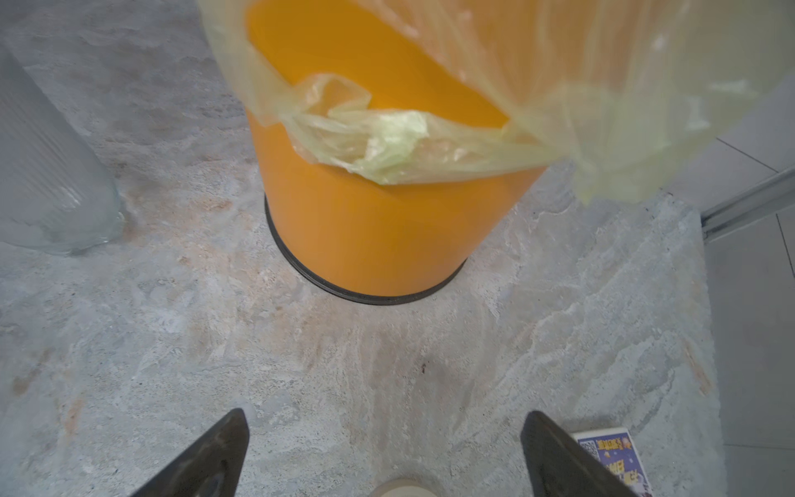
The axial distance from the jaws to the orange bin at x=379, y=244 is 103 mm.
